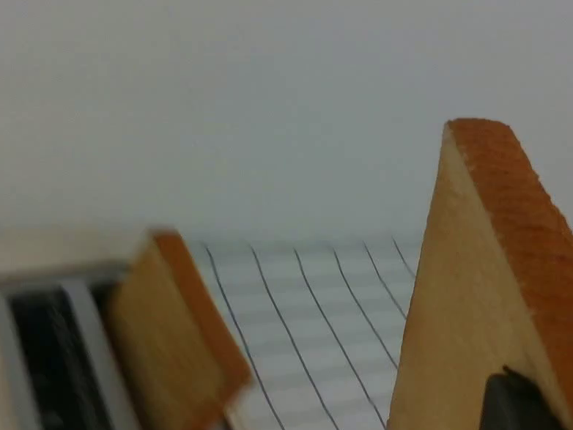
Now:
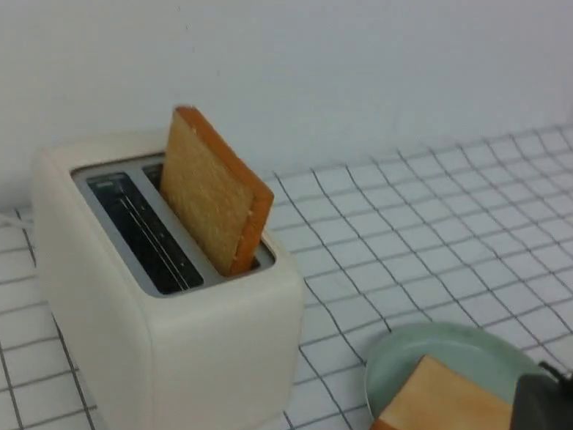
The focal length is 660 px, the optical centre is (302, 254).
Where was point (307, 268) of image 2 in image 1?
[270, 375]
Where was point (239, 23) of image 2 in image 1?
[243, 85]
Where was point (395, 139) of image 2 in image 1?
[393, 226]
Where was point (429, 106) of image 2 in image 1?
hidden
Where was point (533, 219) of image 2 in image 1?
hidden
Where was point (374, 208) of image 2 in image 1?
[357, 305]
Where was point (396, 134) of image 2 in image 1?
[395, 221]
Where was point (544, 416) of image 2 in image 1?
on the gripper
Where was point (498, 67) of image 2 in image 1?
hidden
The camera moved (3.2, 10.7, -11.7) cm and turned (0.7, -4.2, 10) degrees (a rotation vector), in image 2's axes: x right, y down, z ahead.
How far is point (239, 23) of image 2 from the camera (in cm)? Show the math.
In image 1: (243, 85)
Lens distortion: small
Corrected for the turn = (243, 85) rotated by (-0.7, 4.2, -10) degrees = (264, 103)
Disparity in y = 103 − 23 = 80 px
Pixels from centre = 103 − 254 = -151 px
Depth = (focal length × move down − pixels from centre × move ahead) / disparity = (660 × 10.7 − (-151) × (-11.7)) / 80 = (7062 − 1766.7) / 80 = 5295.3 / 80 = 66.2 cm
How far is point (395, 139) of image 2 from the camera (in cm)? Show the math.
In image 1: (393, 226)
Lens distortion: small
Corrected for the turn = (393, 226) rotated by (-0.7, 4.2, -10) degrees = (437, 214)
Disparity in y = 214 − 139 = 75 px
Pixels from centre = 214 − 254 = -40 px
Depth = (focal length × move down − pixels from centre × move ahead) / disparity = (660 × 10.7 − (-40) × (-11.7)) / 75 = (7062 − 468) / 75 = 6594 / 75 = 87.9 cm
